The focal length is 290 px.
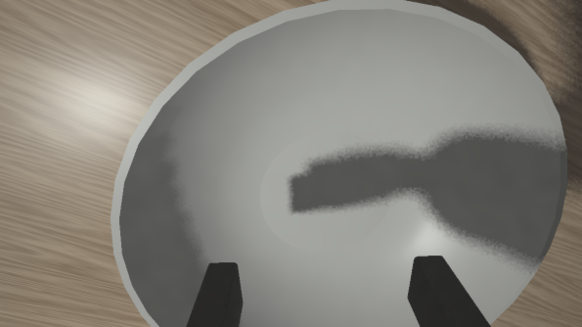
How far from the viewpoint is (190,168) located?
0.131 metres

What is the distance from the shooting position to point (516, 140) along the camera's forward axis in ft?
0.401

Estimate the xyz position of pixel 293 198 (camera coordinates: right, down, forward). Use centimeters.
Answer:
(0.2, 1.9, 16.2)

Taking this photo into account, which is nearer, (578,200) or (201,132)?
(201,132)

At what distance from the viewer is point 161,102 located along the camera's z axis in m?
0.092

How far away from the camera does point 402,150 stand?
0.155 meters

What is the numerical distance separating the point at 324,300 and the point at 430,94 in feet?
0.434

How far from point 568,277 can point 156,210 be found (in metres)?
0.285

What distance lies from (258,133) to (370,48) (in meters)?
0.064

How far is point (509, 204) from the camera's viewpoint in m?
0.139

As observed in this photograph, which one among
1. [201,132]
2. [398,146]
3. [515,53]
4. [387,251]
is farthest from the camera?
[387,251]

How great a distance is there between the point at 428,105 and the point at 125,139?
149mm

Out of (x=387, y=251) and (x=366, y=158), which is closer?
(x=366, y=158)

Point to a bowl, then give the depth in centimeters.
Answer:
[340, 171], 15.8 centimeters

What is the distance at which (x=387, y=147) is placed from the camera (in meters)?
0.155

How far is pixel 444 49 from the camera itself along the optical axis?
10.5cm

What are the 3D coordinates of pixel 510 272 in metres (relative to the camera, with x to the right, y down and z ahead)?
(0.109, 0.054, 0.142)

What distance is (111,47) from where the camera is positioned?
0.130 m
